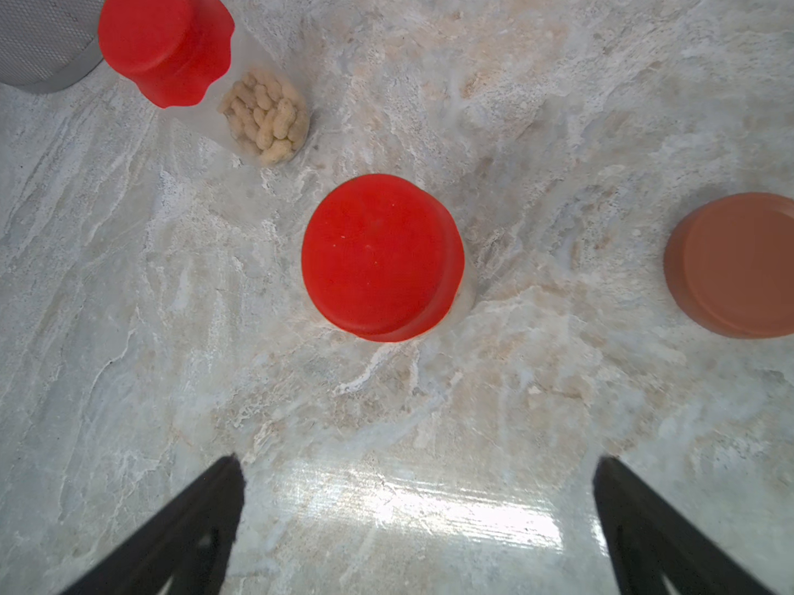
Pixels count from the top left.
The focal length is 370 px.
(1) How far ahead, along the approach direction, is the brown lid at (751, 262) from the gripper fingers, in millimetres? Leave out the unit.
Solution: 137
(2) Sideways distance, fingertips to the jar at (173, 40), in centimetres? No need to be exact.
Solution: 14 left
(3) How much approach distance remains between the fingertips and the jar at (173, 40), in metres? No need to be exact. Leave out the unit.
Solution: 0.17
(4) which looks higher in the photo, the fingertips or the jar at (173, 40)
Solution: the jar at (173, 40)
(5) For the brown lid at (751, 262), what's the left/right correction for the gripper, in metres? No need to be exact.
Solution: 0.20 right
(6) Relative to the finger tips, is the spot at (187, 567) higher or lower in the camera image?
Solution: lower
